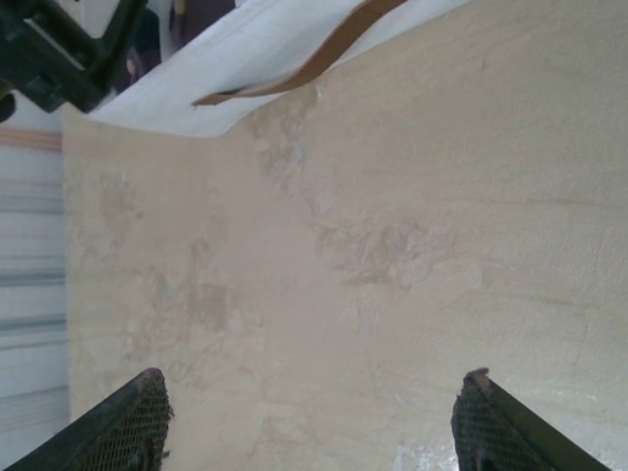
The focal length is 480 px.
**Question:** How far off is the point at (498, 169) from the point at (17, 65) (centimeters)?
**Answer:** 22.5 centimeters

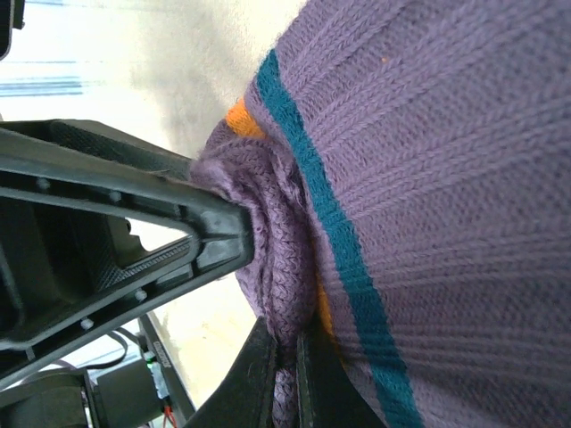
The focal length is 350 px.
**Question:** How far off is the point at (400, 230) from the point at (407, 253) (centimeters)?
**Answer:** 0.5 centimeters

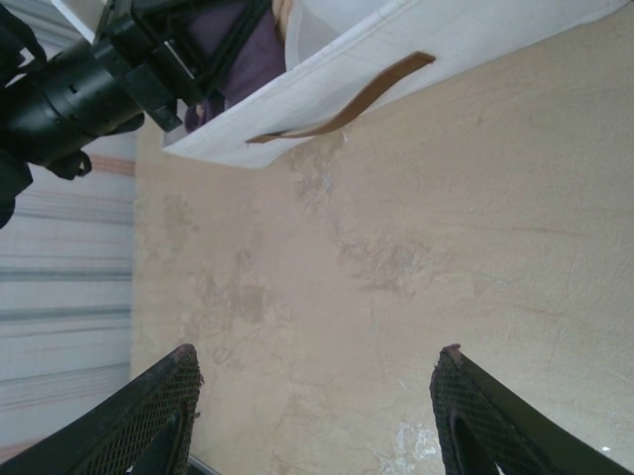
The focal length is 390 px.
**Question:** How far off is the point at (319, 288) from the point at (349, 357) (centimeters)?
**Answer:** 6.5 centimeters

